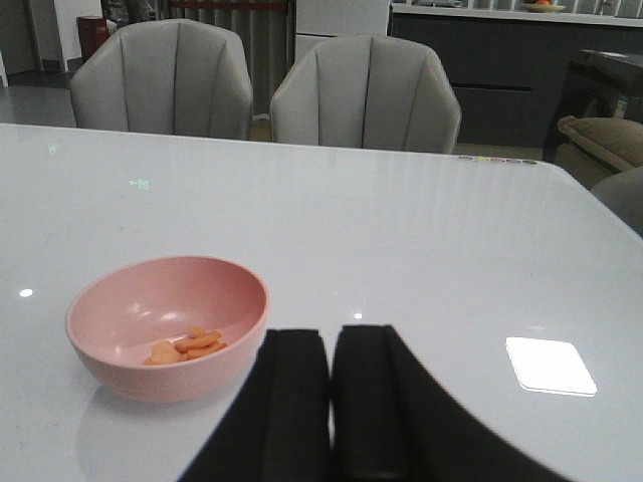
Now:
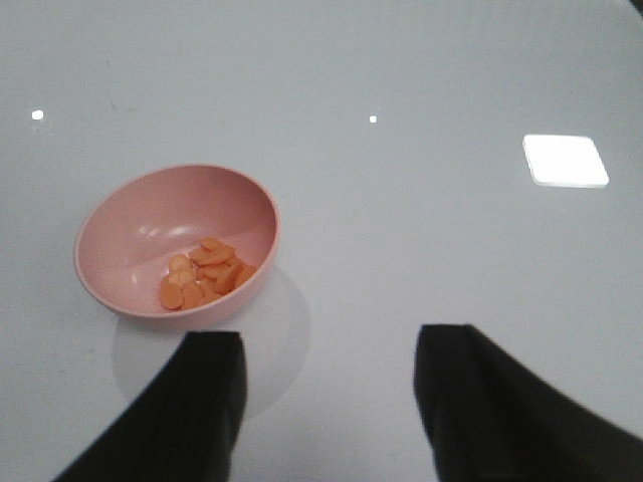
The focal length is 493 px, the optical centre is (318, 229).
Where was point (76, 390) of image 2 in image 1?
[33, 461]
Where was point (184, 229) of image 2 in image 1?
[174, 315]
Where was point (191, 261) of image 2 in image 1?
[175, 347]
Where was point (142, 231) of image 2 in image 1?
[134, 310]
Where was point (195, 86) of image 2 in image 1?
[199, 219]
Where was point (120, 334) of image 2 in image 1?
[90, 411]
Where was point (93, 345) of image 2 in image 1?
[60, 421]
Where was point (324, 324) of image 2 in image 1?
hidden
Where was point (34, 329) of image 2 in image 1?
[2, 402]
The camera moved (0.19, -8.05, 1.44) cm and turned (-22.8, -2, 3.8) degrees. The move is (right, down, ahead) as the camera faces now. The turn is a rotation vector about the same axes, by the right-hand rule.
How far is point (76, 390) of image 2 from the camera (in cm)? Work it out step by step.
Match in image 1: (33, 461)
Lens distortion: small
Corrected for the turn = (33, 461) rotated by (22.8, 2, -3.8) degrees = (90, 263)
Parallax in y = 263 - 390 = -127 px
Pixels from centre = 263 - 229 = 34 px
Depth = (focal length · move down - pixels from centre · move ahead) / parallax = (493 · (-8.05) - 34 · 1.44) / (-127) = (-3968.65 - 48.96) / (-127) = -4017.61 / (-127) = 31.6 cm
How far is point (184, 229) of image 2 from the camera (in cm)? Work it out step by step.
Match in image 1: (174, 315)
Lens distortion: small
Corrected for the turn = (174, 315) rotated by (22.8, 2, -3.8) degrees = (191, 125)
Parallax in y = 125 - 229 = -104 px
Pixels from centre = 125 - 229 = -104 px
Depth = (focal length · move down - pixels from centre · move ahead) / parallax = (493 · (-8.05) - (-104) · 1.44) / (-104) = (-3968.65 - (-149.76)) / (-104) = -3818.89 / (-104) = 36.7 cm
